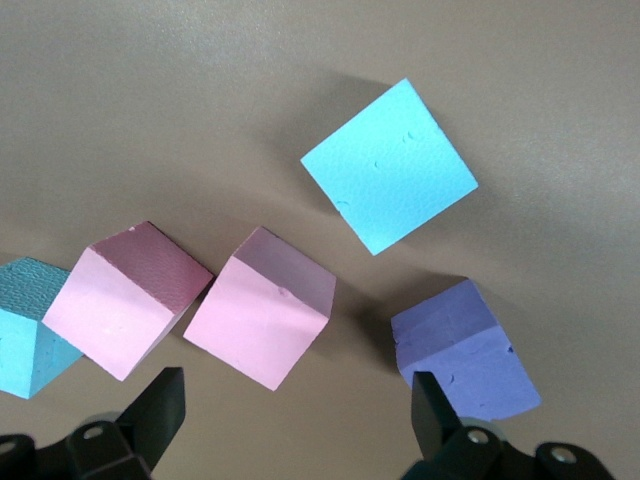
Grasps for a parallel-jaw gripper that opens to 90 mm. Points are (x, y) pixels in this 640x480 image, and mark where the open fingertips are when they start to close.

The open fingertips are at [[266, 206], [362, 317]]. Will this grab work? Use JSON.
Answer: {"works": false, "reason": "slips"}

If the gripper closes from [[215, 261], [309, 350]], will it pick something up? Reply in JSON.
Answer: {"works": true}

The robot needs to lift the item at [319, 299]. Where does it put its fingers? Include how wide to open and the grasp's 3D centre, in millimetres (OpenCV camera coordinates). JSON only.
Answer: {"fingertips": [[219, 245], [313, 350]], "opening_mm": 88, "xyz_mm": [-34, 34, 239]}

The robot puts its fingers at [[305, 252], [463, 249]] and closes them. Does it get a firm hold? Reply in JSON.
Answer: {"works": false, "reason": "slips"}

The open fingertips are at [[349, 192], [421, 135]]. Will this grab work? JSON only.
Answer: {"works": false, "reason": "too_narrow"}

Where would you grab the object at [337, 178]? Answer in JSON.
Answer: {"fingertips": [[324, 209], [451, 116]]}

